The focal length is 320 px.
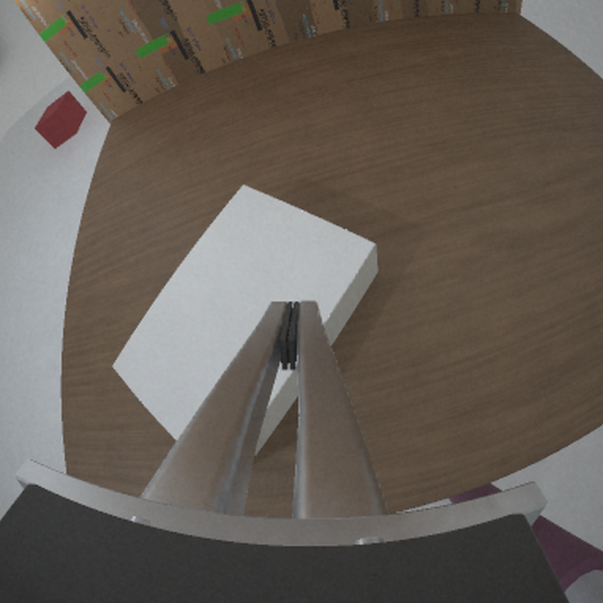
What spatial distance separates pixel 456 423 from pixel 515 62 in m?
0.569

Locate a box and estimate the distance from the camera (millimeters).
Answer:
(234,299), 261 millimeters

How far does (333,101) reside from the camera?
0.394 m

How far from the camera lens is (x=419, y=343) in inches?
10.53

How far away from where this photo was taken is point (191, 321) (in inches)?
10.39

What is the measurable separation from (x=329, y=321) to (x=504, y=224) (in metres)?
0.212

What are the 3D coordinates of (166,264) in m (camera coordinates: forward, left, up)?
(0.365, 0.164, 0.042)

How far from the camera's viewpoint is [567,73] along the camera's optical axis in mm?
319

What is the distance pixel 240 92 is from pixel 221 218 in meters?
0.322

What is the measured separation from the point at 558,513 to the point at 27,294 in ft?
8.272

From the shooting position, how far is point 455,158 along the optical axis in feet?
1.041

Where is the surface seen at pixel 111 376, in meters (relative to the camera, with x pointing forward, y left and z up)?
(0.334, 0.227, -0.095)

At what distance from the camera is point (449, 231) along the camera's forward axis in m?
0.293

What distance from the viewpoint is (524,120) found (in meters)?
0.310

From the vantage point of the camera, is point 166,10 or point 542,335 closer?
point 542,335

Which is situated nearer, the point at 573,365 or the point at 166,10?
the point at 573,365

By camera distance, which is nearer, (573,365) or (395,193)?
(573,365)

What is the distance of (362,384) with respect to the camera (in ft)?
0.882
